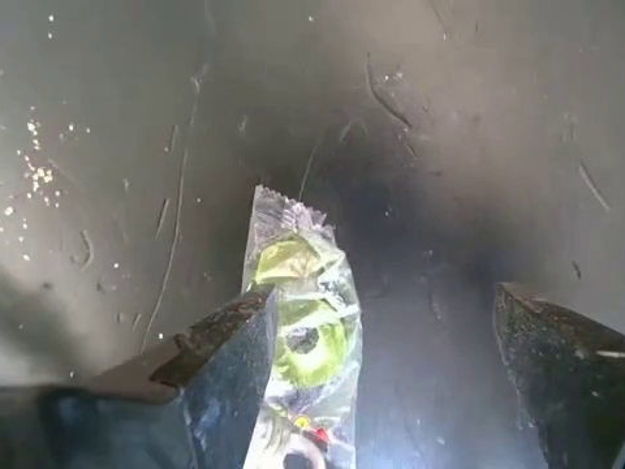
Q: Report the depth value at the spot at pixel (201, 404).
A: Around 65mm.
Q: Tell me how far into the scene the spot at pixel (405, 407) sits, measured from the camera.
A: Depth: 132mm.
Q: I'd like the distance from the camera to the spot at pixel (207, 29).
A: It's about 118mm away.
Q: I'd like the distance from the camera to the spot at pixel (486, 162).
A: It's about 114mm away.
